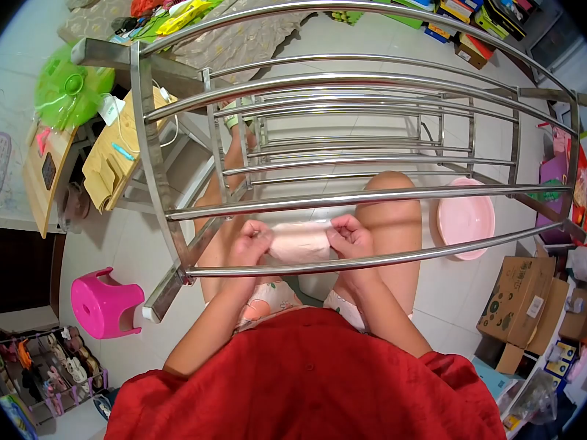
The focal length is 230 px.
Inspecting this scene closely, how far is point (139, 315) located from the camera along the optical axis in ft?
2.869

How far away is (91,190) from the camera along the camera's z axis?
1.371 feet

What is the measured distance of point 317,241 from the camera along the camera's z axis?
0.335 metres

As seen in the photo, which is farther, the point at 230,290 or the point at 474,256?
the point at 474,256

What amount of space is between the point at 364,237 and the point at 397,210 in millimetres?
76

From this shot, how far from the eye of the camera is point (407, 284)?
341 mm

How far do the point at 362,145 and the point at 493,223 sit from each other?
0.698 m

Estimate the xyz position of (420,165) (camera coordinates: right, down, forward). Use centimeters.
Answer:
(52.7, -22.5, 80.8)

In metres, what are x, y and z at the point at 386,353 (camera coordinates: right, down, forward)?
(0.118, 0.170, 0.232)

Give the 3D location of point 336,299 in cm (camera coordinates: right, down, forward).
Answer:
(8.3, 15.2, 40.9)

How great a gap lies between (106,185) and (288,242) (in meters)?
0.485

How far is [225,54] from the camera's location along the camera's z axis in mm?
594

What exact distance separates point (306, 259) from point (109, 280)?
112.8cm

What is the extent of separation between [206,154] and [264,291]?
62.4 centimetres

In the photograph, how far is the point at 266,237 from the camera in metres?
0.321

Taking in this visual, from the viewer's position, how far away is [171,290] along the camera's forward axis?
18.4 centimetres

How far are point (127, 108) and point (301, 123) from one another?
2.457ft

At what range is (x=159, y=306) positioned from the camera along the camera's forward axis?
6.27 inches

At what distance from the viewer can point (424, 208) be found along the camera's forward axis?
83.4 centimetres
